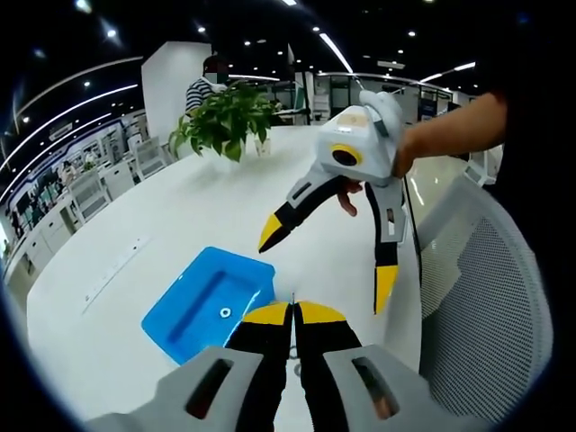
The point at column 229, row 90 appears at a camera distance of 55.2 cm.
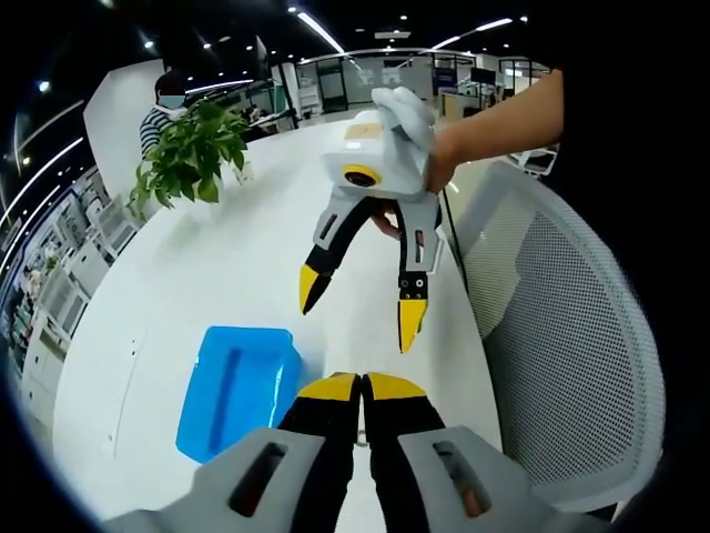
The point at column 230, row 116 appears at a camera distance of 45.9 cm.
